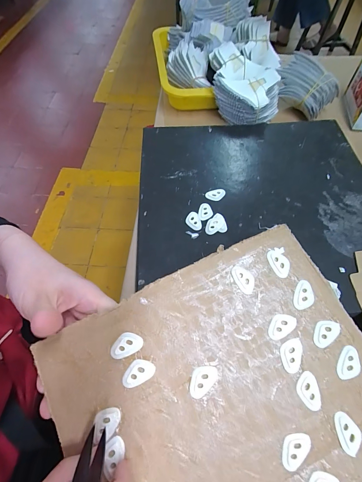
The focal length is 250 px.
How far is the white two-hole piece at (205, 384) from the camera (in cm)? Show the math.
Opposite edges: (215, 367), (191, 396)
Actual span ≈ 3.0 cm
Span in pixels = √((215 - 191)² + (396 - 367)²) = 38 px
Depth = focal length × actual span / span in pixels = 250 × 3.0 / 38 = 19.7 cm
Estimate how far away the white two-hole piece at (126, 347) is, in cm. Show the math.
Opposite edges: (110, 355), (140, 336)
Actual span ≈ 2.9 cm
Span in pixels = √((140 - 110)² + (355 - 336)²) = 36 px
Depth = focal length × actual span / span in pixels = 250 × 2.9 / 36 = 20.1 cm
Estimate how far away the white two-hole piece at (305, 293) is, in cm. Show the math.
Opposite edges: (303, 280), (303, 309)
Actual span ≈ 2.6 cm
Span in pixels = 309 - 280 = 29 px
Depth = focal length × actual span / span in pixels = 250 × 2.6 / 29 = 22.4 cm
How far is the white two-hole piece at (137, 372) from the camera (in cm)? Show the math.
Opposite edges: (123, 374), (154, 373)
Actual span ≈ 2.4 cm
Span in pixels = √((154 - 123)² + (374 - 373)²) = 31 px
Depth = focal length × actual span / span in pixels = 250 × 2.4 / 31 = 19.4 cm
